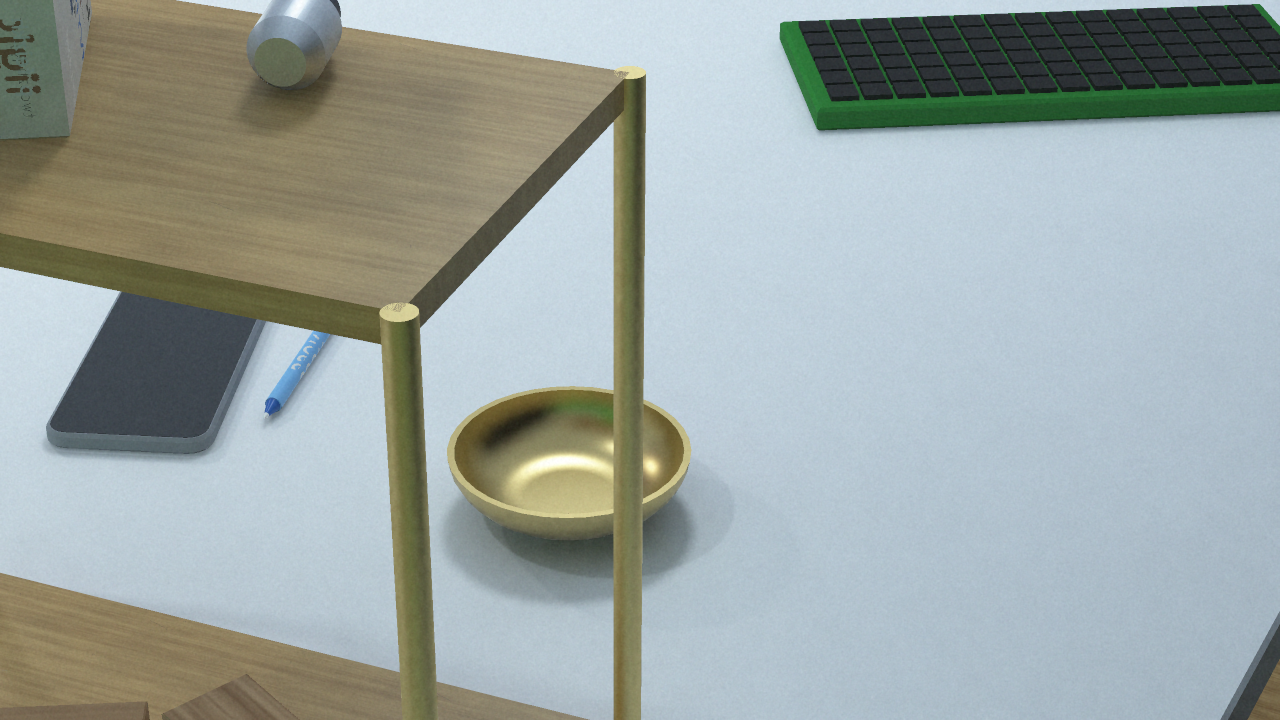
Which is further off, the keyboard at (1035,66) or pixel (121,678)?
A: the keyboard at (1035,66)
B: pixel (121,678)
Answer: A
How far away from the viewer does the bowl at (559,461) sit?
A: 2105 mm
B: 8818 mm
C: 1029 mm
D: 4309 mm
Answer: C
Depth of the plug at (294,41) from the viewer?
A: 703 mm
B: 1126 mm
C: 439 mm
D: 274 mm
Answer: A
